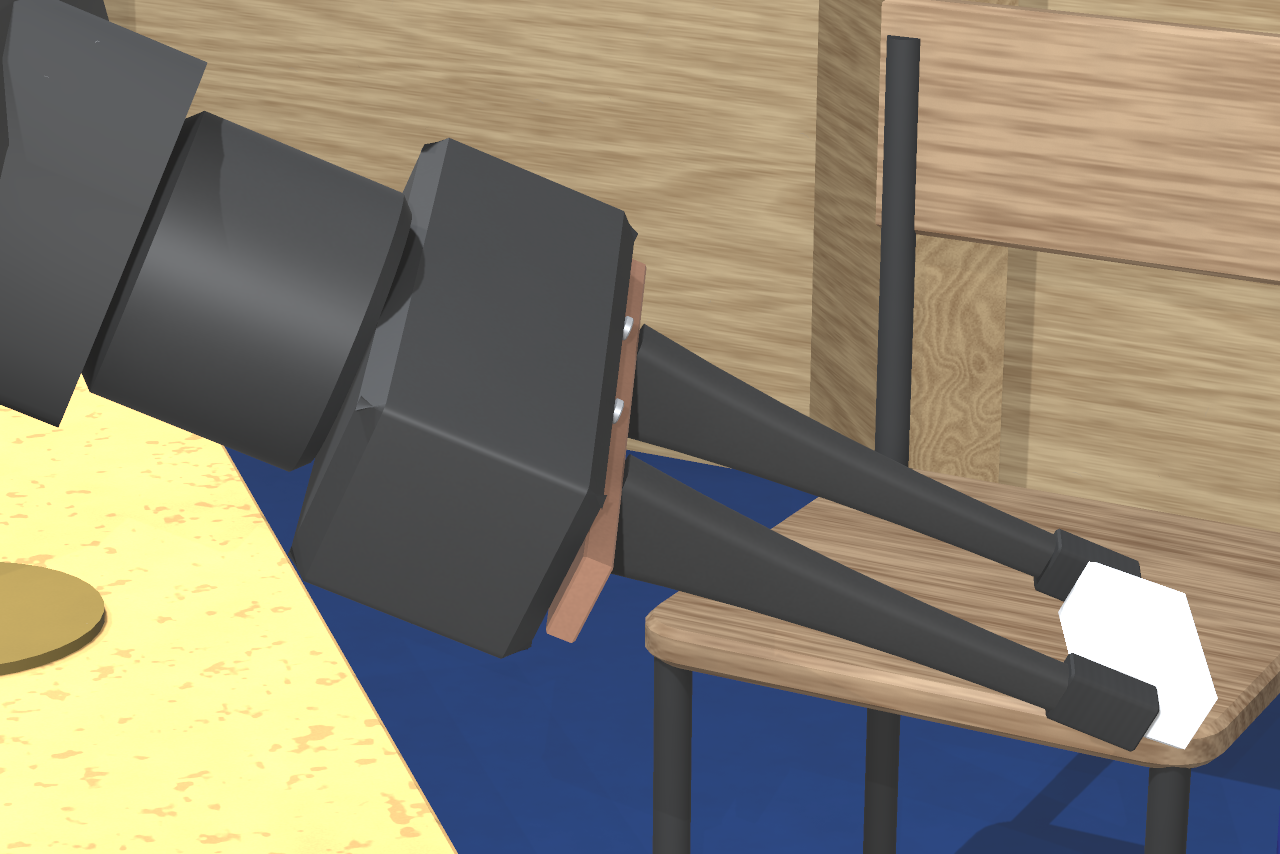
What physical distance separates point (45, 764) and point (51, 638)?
9.3 cm

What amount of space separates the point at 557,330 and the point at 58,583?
535 millimetres

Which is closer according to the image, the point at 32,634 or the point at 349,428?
the point at 349,428

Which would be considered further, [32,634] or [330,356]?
[32,634]

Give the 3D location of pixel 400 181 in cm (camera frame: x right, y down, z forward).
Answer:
(-30.4, -31.2, 429.7)

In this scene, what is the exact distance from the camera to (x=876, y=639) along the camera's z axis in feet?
2.18

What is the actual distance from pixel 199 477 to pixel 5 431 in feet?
0.32

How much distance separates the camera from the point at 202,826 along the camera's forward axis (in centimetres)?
98.5

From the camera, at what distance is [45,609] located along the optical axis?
113.6 centimetres

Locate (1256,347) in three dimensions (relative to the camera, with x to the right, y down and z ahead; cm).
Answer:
(69.3, -8.9, 380.2)

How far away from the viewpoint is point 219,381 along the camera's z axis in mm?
644

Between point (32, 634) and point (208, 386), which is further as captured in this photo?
point (32, 634)

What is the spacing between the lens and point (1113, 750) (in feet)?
7.48

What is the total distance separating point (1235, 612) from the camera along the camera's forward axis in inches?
97.17

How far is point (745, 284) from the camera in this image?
161.29 inches

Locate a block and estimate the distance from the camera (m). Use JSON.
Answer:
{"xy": [1143, 644], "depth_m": 0.687}

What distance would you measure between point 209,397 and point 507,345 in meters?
0.06

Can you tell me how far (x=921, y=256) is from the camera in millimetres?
3748
